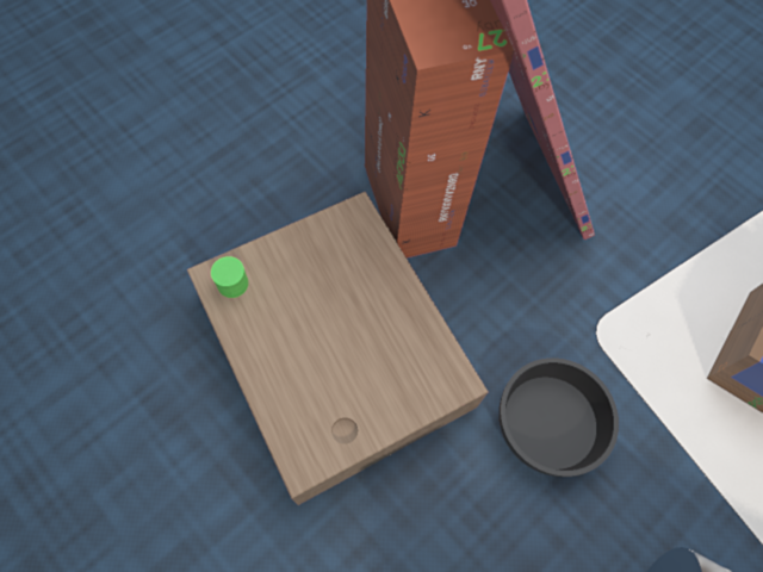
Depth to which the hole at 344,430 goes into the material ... 0.4 cm
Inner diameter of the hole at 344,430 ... 1.2 cm
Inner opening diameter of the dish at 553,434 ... 5.2 cm
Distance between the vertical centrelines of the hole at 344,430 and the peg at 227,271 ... 9.1 cm
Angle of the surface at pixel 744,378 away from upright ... 0 degrees
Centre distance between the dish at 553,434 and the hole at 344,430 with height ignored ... 10.2 cm
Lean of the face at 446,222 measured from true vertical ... 0 degrees
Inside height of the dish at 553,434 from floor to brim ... 1.6 cm
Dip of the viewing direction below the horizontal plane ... 66 degrees
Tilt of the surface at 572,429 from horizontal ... 0 degrees
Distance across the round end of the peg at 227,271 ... 1.5 cm
